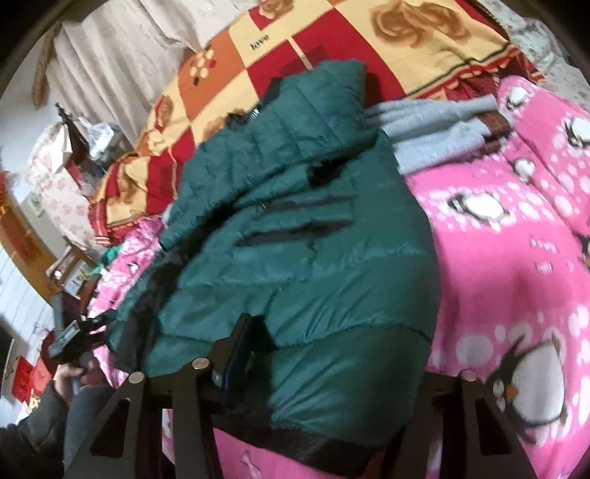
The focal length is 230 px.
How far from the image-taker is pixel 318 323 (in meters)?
0.099

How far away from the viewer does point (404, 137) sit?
0.890 feet

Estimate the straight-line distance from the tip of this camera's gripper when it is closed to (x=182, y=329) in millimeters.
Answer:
87

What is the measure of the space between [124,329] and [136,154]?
925 millimetres

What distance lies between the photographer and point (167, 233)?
1.146 ft

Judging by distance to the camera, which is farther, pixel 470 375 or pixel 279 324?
pixel 279 324

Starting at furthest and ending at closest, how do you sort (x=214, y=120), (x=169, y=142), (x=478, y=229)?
(x=169, y=142), (x=214, y=120), (x=478, y=229)

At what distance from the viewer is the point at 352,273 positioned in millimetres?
111

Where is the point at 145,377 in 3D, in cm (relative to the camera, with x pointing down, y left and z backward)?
(4.4, 5.8, -6.4)

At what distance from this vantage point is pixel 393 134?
278 millimetres

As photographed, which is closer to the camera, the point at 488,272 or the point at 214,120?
the point at 488,272

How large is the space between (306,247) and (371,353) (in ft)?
0.279

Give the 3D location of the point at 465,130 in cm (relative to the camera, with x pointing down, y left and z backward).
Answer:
(-15.9, -20.5, -18.4)

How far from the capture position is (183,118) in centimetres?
55.6

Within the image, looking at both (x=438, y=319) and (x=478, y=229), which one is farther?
(x=478, y=229)

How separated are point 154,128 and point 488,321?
1.000 metres

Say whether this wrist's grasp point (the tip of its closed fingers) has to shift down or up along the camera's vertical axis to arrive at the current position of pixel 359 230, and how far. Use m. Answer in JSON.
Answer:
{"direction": "up", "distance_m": 0.056}

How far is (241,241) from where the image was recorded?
0.198 metres

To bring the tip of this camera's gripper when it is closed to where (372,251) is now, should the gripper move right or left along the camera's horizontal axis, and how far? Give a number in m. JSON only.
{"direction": "right", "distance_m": 0.038}

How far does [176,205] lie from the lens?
400 mm

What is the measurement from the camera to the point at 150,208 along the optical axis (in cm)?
64.0

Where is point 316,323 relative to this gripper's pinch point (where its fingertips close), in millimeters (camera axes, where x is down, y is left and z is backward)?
(-9, -8, 30)

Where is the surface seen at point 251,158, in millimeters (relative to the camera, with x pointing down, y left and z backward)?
(-149, 66, -301)

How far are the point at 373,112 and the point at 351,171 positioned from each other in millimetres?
179

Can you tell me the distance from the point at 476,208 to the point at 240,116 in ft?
1.634

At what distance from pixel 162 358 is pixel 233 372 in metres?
0.099

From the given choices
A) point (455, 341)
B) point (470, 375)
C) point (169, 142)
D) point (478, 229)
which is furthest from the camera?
point (169, 142)
